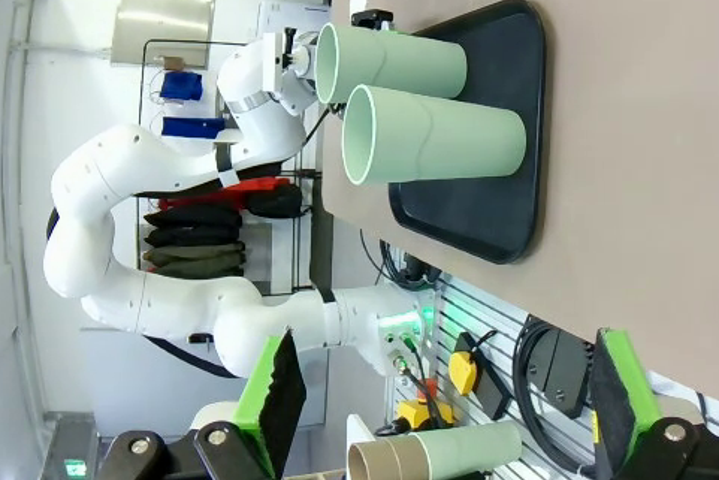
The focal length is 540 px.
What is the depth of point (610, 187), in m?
0.413
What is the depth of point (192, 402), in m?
3.782
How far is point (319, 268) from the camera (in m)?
4.372
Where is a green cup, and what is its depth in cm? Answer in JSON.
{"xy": [402, 136], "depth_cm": 44.2}
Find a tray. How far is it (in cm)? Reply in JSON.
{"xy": [485, 217], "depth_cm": 57.4}
